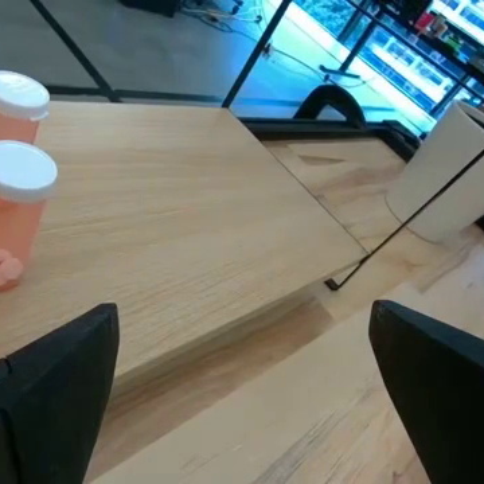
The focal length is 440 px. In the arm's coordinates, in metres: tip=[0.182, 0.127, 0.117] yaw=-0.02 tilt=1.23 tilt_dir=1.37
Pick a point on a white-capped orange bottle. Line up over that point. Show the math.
White-capped orange bottle: at (16, 98)
Spot straight below the gripper: (126, 451)
Offset right in the picture ≈ -0.084 m
Offset up in the picture ≈ 0.101 m
Picture right, in the arm's axes = (cos(yaw), sin(yaw)) = (cos(-0.02), sin(-0.02)) = (1.000, -0.020)
Picture up, in the arm's axes = (-sin(yaw), cos(yaw)) = (0.020, 1.000)
Move = offset right * picture right + offset up * picture up = -0.084 * (1.000, -0.020) + 0.101 * (0.020, 1.000) = (-0.082, 0.103) m
Target = tip + move = (0.182, 0.127) + (-0.082, 0.103) = (0.100, 0.230) m
Distance to move = sqrt((-0.082)^2 + 0.103^2) = 0.132 m
Lined up before moving (within 0.02 m)? 0.132 >= 0.02, so no
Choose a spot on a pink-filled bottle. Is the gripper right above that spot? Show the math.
Pink-filled bottle: at (16, 168)
Spot straight below the gripper: (126, 451)
Offset right in the picture ≈ -0.070 m
Offset up in the picture ≈ 0.060 m
Picture right, in the arm's axes = (cos(yaw), sin(yaw)) = (cos(-0.02), sin(-0.02)) = (1.000, -0.020)
Picture up, in the arm's axes = (-sin(yaw), cos(yaw)) = (0.020, 1.000)
Move = offset right * picture right + offset up * picture up = -0.070 * (1.000, -0.020) + 0.060 * (0.020, 1.000) = (-0.069, 0.061) m
Target = tip + move = (0.182, 0.127) + (-0.069, 0.061) = (0.113, 0.188) m
Distance to move = sqrt((-0.069)^2 + 0.061^2) = 0.092 m
Lined up (within 0.02 m)? 0.092 >= 0.02, so no
